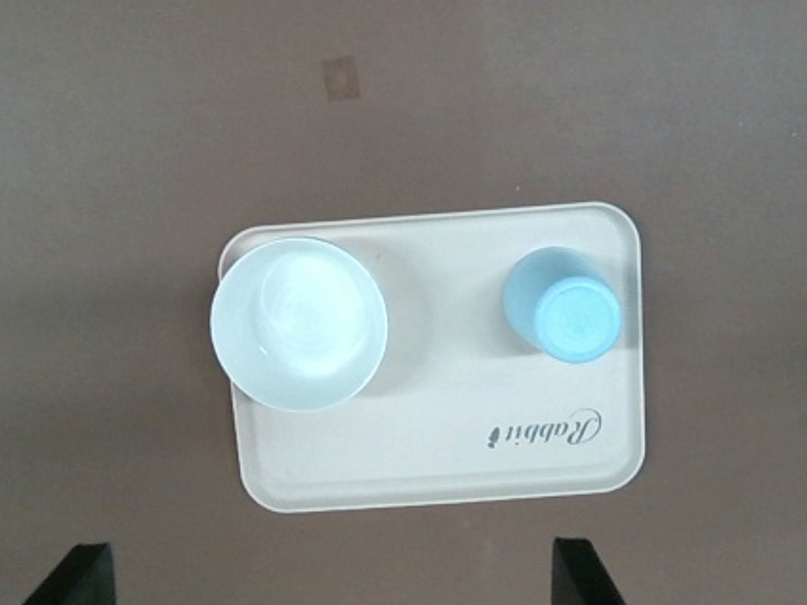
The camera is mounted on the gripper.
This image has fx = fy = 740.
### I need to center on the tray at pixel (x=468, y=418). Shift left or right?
Right.

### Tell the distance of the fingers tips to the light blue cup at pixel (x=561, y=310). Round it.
12 inches.

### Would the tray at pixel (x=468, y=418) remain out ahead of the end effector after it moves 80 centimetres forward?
No.

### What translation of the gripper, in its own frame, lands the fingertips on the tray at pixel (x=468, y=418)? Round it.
3 inches to the right, 3 inches down and 15 inches forward.

